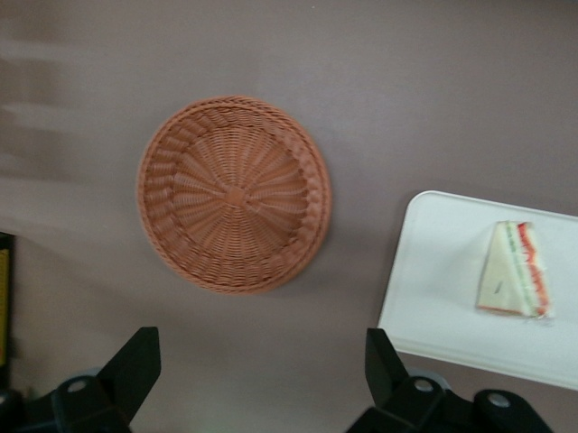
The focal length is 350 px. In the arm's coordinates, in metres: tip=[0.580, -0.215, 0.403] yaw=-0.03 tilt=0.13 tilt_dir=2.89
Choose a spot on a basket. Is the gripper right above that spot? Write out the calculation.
Basket: pixel (235, 194)
Where the gripper would land: (311, 223)
Error right in the picture ≈ -0.121 m
Error up in the picture ≈ 0.040 m
Picture right, in the arm's axes = (cos(yaw), sin(yaw)) = (cos(-0.03), sin(-0.03)) = (1.000, -0.030)
Picture up, in the arm's axes = (-sin(yaw), cos(yaw)) = (0.030, 1.000)
Move = error right × picture right + error up × picture up = -0.121 × (1.000, -0.030) + 0.040 × (0.030, 1.000) = (-0.120, 0.044) m
New position = tip + move = (0.580, -0.215) + (-0.120, 0.044) = (0.460, -0.171) m
Length of the move = √((-0.120)² + 0.044²) = 0.128 m
Lined up (within 0.02 m)? 0.128 ≥ 0.02, so no
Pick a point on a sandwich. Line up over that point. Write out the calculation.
Sandwich: pixel (517, 271)
Where the gripper would land: (311, 223)
Error right in the picture ≈ 0.282 m
Error up in the picture ≈ -0.062 m
Picture right, in the arm's axes = (cos(yaw), sin(yaw)) = (cos(-0.03), sin(-0.03)) = (1.000, -0.030)
Picture up, in the arm's axes = (-sin(yaw), cos(yaw)) = (0.030, 1.000)
Move = error right × picture right + error up × picture up = 0.282 × (1.000, -0.030) + (-0.062) × (0.030, 1.000) = (0.280, -0.070) m
New position = tip + move = (0.580, -0.215) + (0.280, -0.070) = (0.860, -0.285) m
Length of the move = √(0.280² + (-0.070)²) = 0.289 m
Lined up before moving (within 0.02 m)? 0.289 ≥ 0.02, so no
